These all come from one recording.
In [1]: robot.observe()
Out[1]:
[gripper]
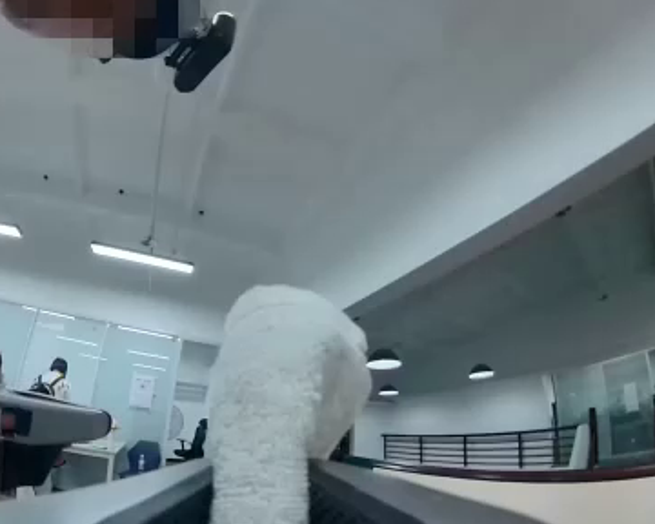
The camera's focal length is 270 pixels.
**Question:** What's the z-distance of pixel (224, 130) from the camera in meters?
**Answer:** 2.58

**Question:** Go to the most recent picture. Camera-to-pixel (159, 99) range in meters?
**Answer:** 2.19

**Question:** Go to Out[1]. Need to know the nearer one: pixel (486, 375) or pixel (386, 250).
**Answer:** pixel (386, 250)

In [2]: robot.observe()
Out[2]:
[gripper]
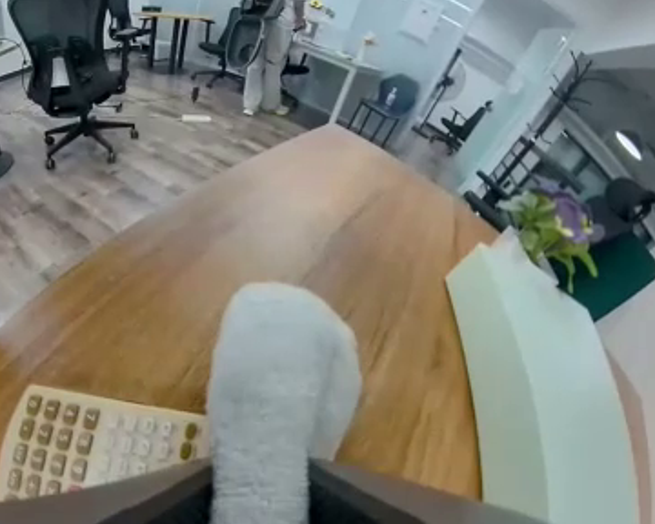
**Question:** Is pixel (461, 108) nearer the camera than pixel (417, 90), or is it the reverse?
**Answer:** pixel (417, 90)

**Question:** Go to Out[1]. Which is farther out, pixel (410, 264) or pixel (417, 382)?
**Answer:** pixel (417, 382)

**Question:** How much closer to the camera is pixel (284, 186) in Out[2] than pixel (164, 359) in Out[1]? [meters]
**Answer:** 2.85

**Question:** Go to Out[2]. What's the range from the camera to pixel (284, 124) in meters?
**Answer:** 2.36

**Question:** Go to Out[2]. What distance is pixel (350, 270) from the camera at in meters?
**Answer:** 0.26

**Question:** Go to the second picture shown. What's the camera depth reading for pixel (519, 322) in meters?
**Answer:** 0.22

